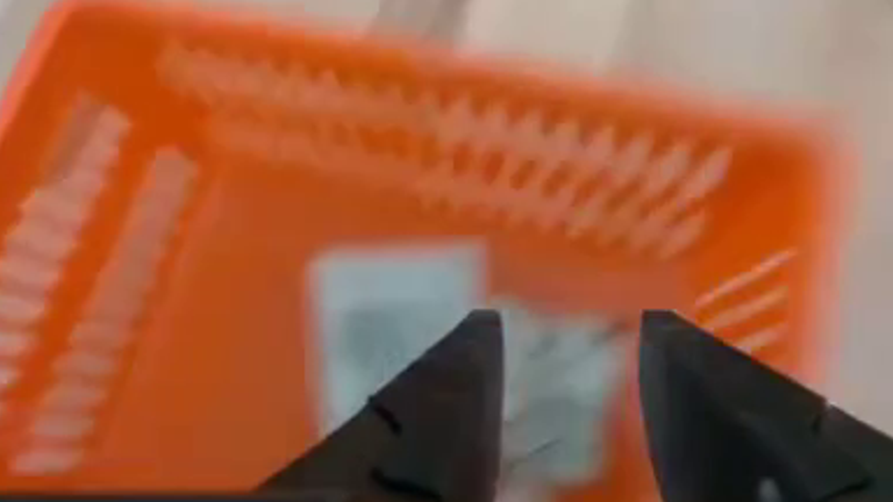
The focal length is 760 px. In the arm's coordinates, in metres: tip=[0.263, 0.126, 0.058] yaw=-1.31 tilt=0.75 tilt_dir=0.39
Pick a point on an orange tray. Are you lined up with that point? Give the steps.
Orange tray: pixel (215, 145)
Where the gripper would land if it went straight down: (576, 395)
Offset right in the picture ≈ -0.089 m
Offset up in the picture ≈ 0.063 m
Picture right, in the arm's axes = (cos(yaw), sin(yaw)) = (cos(-1.31), sin(-1.31)) = (0.258, -0.966)
Picture up, in the arm's axes = (-sin(yaw), cos(yaw)) = (0.966, 0.258)
Move = offset right × picture right + offset up × picture up = -0.089 × (0.258, -0.966) + 0.063 × (0.966, 0.258) = (0.038, 0.102) m
Goal = tip + move = (0.263, 0.126) + (0.038, 0.102) = (0.301, 0.228) m
Length of the move = √(0.038² + 0.102²) = 0.109 m
Lined up (within 0.02 m)? 0.109 ≥ 0.02, so no
